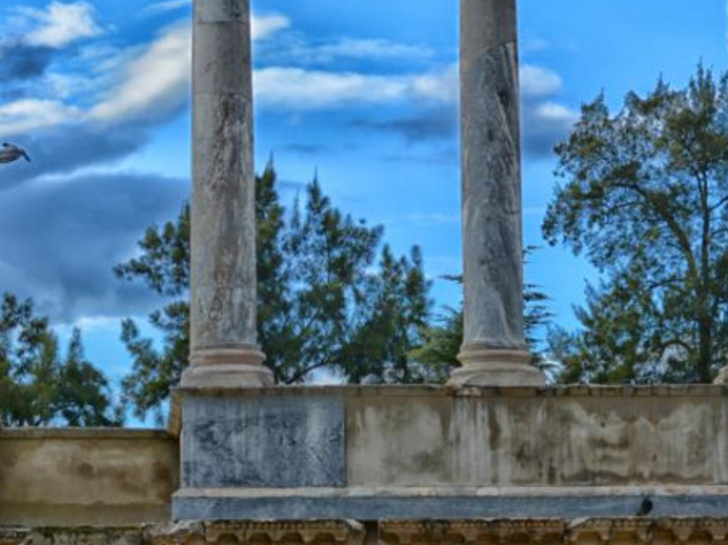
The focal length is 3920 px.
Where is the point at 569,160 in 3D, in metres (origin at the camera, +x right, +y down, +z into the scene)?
(2.87, -1.57, 55.12)

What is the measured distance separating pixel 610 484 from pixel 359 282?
2674 centimetres

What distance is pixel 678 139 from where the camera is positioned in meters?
54.5

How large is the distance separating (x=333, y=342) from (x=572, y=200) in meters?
4.99

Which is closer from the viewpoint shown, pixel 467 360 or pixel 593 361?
pixel 467 360

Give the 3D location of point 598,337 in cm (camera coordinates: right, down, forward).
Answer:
(323, 90, 5429)

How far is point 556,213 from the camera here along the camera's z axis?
5484 centimetres

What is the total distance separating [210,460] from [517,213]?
334 centimetres

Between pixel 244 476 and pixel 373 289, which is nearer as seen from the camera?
pixel 244 476

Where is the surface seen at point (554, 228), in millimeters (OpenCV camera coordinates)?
(2648, -618, 54721)

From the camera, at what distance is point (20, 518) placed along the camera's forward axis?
33571 millimetres

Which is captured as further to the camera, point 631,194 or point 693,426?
point 631,194

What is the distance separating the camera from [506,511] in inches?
1261

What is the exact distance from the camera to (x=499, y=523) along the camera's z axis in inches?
1254

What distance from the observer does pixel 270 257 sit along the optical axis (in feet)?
194

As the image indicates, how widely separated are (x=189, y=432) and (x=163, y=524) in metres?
0.80

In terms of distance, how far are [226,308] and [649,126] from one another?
22994 mm

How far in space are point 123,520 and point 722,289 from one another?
21.4 m

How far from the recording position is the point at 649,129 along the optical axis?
5478 cm

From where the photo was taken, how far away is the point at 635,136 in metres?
54.8

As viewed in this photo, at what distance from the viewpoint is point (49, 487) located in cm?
3358
